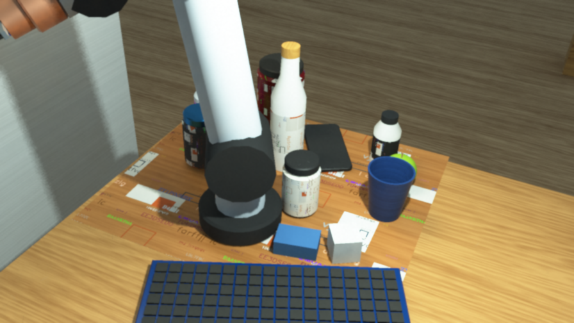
The surface at (312, 197) is how far from the camera, in metres? Tell me briefly. Estimated at 0.913 metres.
The bottle at (385, 136) is how far from the camera, in metres? Tell me briefly. Estimated at 1.011 metres.
The cube at (344, 243) is how far from the camera, in metres? Tell me briefly. Estimated at 0.832 metres.
The jar at (300, 182) is how far from the camera, in metres? Tell me briefly. Estimated at 0.888 metres.
The phone at (328, 147) is how far from the camera, in metres? Tell me briefly. Estimated at 1.089 metres.
The surface at (95, 45) is how far from the camera, in metres? Tell me briefly. Estimated at 1.221 metres.
From where this photo was taken, how far away is the surface at (245, 202), in metres? Answer in a sentence. The surface at (245, 202) sits about 0.861 metres away.
